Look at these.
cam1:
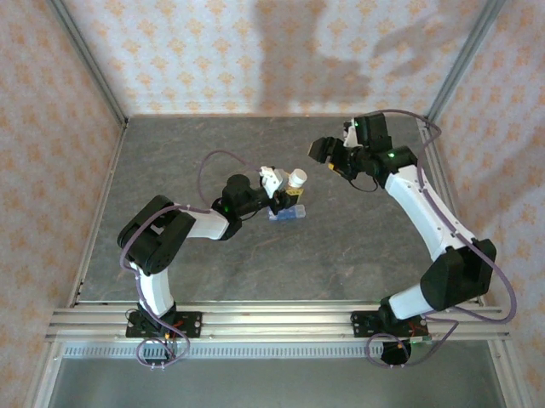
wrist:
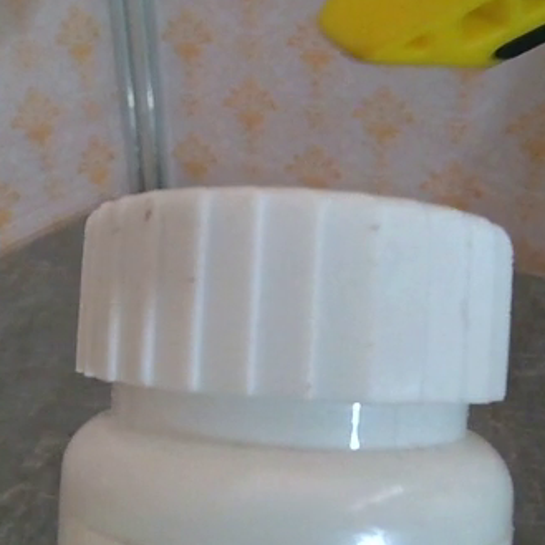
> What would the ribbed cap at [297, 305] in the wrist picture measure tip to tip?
About 4.2 cm
